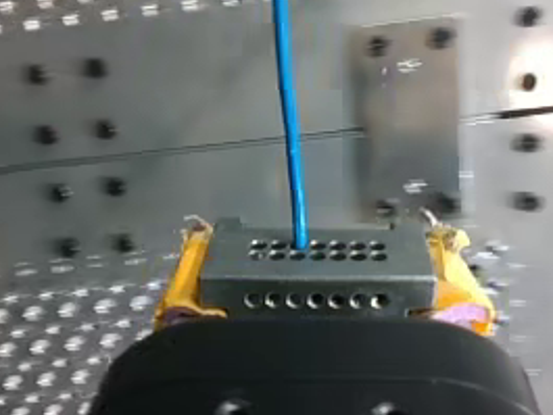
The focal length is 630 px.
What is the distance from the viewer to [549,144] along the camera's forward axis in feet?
1.063

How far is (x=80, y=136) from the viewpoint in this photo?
355 millimetres

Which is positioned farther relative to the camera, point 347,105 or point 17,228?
point 17,228

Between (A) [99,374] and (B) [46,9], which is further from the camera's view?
(A) [99,374]

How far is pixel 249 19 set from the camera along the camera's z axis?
33.1cm

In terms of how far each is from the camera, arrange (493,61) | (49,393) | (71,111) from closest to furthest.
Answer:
(493,61)
(71,111)
(49,393)

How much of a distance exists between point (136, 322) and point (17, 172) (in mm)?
108

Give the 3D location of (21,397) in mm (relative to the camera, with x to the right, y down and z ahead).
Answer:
(-155, 116, 395)

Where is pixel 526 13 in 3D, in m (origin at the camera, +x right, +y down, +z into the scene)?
(0.126, -0.098, 0.313)

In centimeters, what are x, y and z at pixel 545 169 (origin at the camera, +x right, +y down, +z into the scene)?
(14.3, -2.0, 32.7)

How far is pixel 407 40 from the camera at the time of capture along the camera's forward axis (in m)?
0.319

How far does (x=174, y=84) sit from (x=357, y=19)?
4.05 inches

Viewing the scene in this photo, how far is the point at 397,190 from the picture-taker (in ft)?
1.108

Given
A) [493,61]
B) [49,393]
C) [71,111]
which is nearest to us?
[493,61]

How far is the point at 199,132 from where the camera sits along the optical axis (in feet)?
1.138

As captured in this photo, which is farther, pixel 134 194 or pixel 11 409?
pixel 11 409

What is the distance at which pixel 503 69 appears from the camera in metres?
0.319

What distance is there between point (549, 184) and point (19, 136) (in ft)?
0.951

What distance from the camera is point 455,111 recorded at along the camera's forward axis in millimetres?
323

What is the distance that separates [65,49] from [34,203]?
0.088 meters

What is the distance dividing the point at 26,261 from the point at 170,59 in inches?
5.73

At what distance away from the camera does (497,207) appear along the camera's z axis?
335mm
